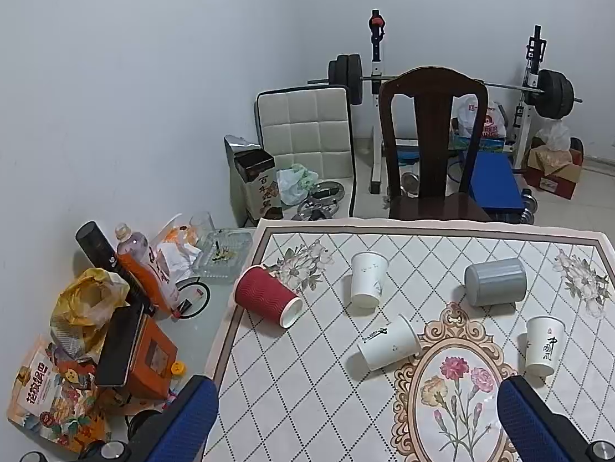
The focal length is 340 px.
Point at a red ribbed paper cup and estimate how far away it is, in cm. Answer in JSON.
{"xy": [267, 296], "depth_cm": 52.7}
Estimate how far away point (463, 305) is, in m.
0.556
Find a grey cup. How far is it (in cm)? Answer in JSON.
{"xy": [495, 282], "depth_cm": 50.8}
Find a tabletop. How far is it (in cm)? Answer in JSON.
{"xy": [331, 456], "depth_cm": 40.6}
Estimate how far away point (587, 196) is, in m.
1.829
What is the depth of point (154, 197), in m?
0.675
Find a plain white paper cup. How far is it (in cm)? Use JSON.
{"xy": [368, 272], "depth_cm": 55.5}
